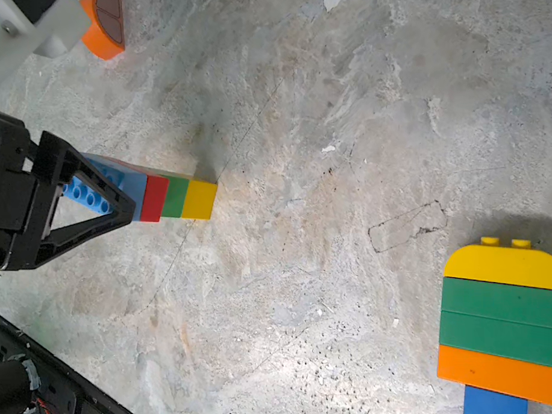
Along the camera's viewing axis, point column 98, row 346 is 445 mm out.
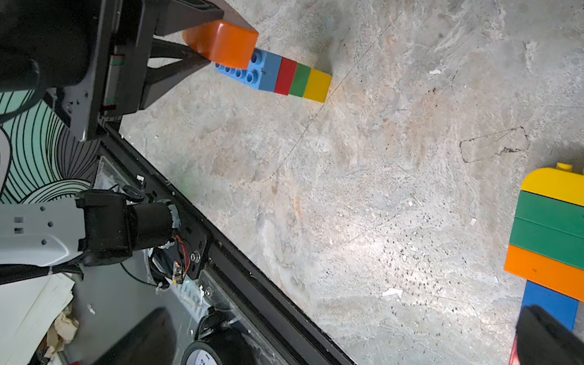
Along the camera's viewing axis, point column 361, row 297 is 367 mm out.
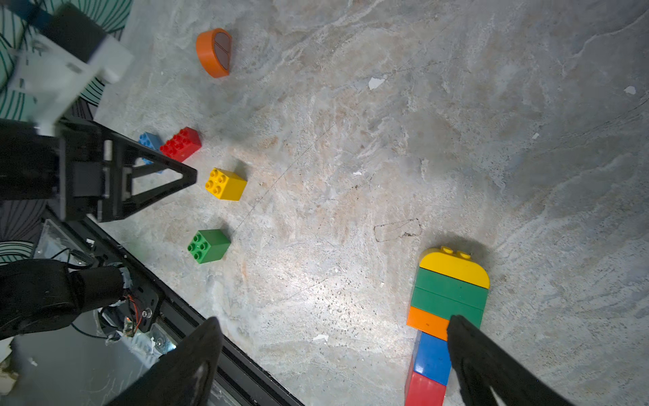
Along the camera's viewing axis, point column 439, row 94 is 275 mm out.
